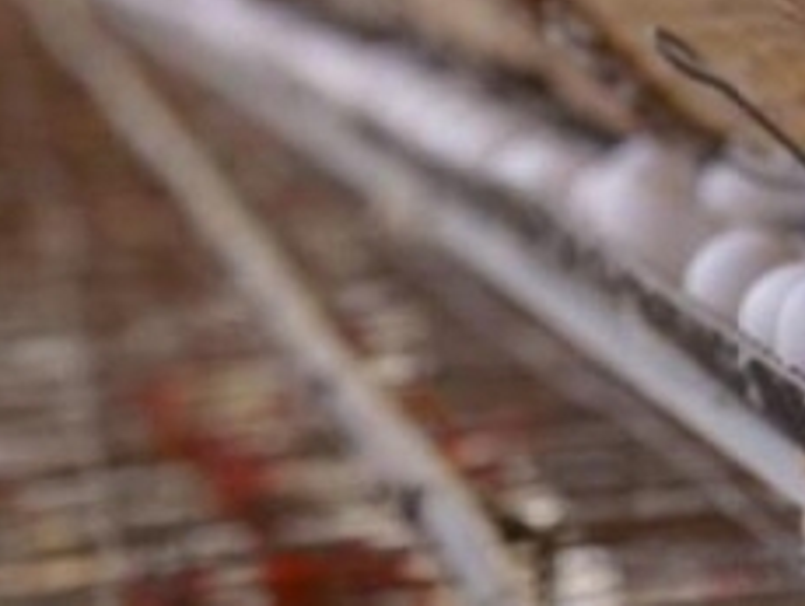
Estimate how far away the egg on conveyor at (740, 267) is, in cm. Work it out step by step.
Edges: (771, 231), (702, 308)
Physical span ≈ 4.0 cm
Apparent span = sqrt((771 - 702)^2 + (308 - 231)^2) = 103 px
Focal length ≈ 4830 px
Depth = focal length * physical span / apparent span = 4830 * 4.0 / 103 = 187.6 cm
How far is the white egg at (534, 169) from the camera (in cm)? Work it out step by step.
Edges: (495, 149), (567, 186)
Physical span ≈ 4.4 cm
Apparent span = sqrt((567 - 495)^2 + (186 - 149)^2) = 81 px
Depth = focal length * physical span / apparent span = 4830 * 4.4 / 81 = 262.4 cm
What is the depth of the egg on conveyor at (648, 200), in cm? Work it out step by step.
Edges: (593, 162), (704, 239)
Physical span ≈ 5.9 cm
Apparent span = sqrt((704 - 593)^2 + (239 - 162)^2) = 135 px
Depth = focal length * physical span / apparent span = 4830 * 5.9 / 135 = 211.1 cm
